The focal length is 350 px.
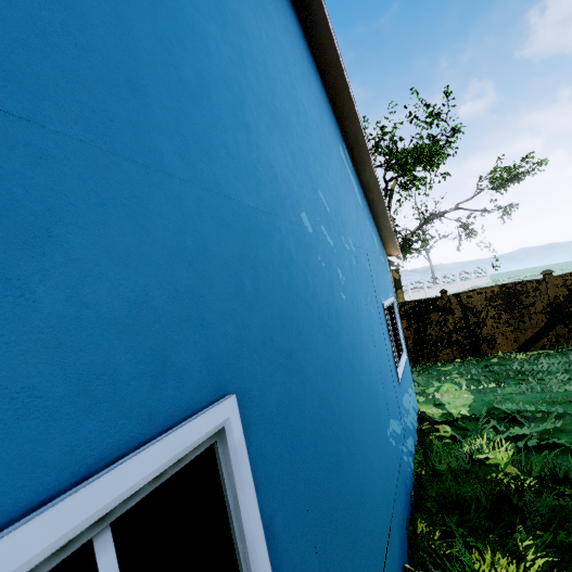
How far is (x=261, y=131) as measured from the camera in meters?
2.36

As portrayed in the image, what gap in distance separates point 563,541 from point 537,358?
812cm

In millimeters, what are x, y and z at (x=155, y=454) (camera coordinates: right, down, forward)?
(-375, 485, 968)

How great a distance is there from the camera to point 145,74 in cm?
136

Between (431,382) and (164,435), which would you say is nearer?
(164,435)

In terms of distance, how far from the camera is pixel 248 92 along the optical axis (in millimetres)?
2289

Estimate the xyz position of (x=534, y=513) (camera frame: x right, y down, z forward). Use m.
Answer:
(3.08, 2.84, 4.21)

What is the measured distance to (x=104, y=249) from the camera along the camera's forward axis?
1004 millimetres

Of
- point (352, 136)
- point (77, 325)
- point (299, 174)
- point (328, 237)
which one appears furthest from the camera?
point (352, 136)

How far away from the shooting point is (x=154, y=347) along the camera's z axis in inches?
43.0

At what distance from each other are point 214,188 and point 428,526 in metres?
4.86

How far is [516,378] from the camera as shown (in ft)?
30.6

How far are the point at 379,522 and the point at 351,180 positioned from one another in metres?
4.52

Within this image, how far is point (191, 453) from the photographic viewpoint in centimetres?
114

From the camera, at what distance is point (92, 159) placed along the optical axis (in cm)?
104

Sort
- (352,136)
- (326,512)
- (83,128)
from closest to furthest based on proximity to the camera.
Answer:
(83,128) → (326,512) → (352,136)

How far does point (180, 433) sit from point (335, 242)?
2.94 metres

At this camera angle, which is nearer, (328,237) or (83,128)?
(83,128)

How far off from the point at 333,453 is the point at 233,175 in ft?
6.30

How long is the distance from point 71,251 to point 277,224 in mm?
1503

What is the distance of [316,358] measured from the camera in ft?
8.00

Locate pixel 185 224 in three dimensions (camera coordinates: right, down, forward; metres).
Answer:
(-0.40, -0.24, 1.38)
